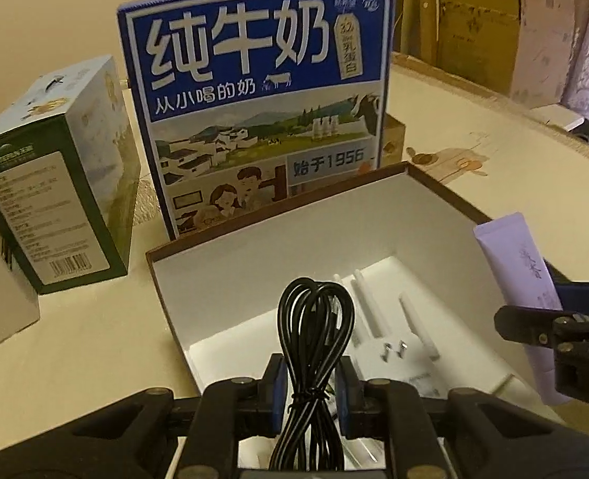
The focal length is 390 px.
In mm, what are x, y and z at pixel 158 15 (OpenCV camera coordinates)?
(-96, -158, 230)

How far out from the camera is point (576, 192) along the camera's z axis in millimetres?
526

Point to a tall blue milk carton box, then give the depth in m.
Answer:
(266, 99), 0.304 m

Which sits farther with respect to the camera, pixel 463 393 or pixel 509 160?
pixel 509 160

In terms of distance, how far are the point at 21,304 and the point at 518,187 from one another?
2.253 ft

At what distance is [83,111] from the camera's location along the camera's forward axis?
0.341 metres

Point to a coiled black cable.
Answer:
(315,323)

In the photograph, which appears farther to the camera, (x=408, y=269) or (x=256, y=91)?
(x=408, y=269)

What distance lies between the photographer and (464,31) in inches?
34.45

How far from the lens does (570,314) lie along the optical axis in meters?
0.140

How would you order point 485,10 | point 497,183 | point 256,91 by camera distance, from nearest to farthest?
point 256,91 → point 497,183 → point 485,10

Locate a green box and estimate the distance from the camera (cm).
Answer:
(56,186), 32.7 cm

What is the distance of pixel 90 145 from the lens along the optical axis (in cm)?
35.4

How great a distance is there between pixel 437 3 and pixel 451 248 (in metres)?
0.918

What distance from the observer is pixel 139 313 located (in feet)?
1.225

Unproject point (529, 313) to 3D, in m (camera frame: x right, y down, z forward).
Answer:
(0.113, 0.034, 0.161)

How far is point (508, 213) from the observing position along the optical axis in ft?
1.583

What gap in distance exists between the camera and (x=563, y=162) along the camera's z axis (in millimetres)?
600

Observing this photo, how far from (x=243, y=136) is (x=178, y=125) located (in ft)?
0.184

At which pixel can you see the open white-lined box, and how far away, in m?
(271, 247), 0.322 m

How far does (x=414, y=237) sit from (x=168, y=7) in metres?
0.298
